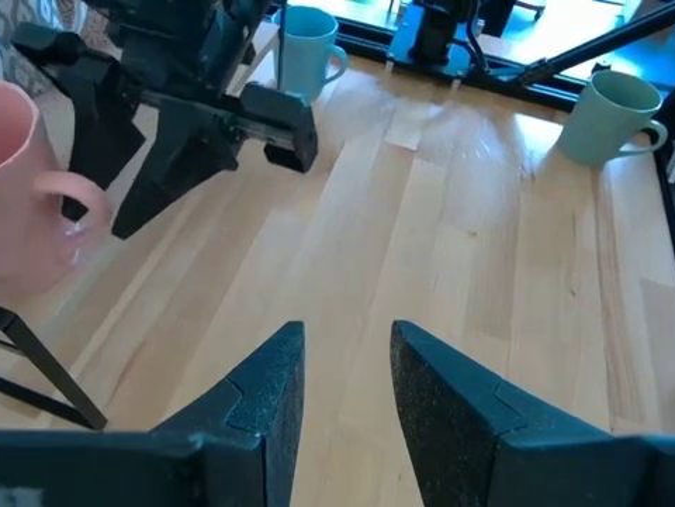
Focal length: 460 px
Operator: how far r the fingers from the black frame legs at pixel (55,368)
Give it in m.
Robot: roughly 0.242 metres
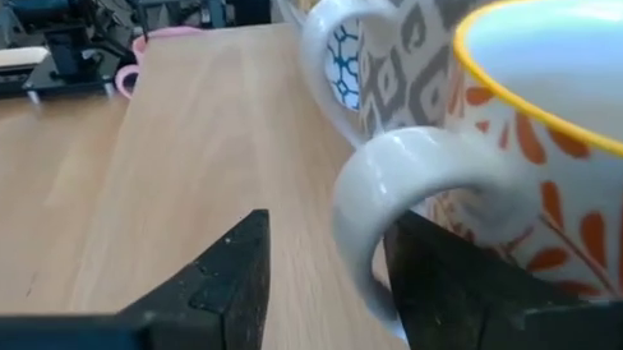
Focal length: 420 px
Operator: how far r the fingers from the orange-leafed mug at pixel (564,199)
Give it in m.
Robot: roughly 0.056 metres
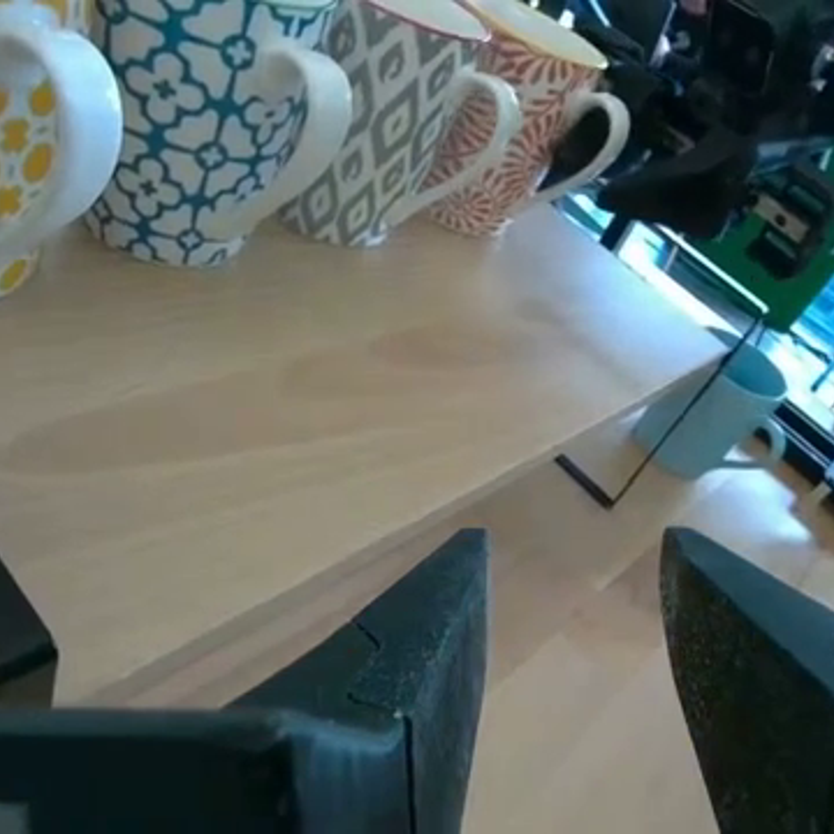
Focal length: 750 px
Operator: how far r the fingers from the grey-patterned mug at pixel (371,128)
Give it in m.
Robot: roughly 0.248 metres
